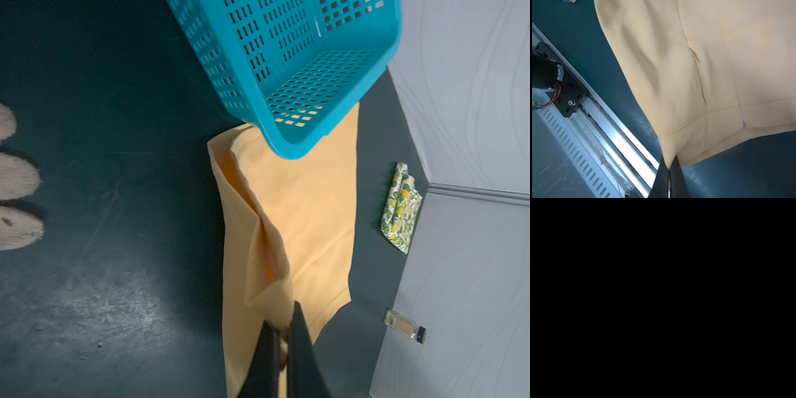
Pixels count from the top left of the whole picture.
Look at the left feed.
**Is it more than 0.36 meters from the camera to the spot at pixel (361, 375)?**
yes

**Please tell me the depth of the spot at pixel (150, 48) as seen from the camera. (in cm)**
20.3

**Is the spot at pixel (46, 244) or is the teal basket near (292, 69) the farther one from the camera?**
teal basket near (292, 69)

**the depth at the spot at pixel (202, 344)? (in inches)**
11.3

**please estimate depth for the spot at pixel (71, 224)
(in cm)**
19.2

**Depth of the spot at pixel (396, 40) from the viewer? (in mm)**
264

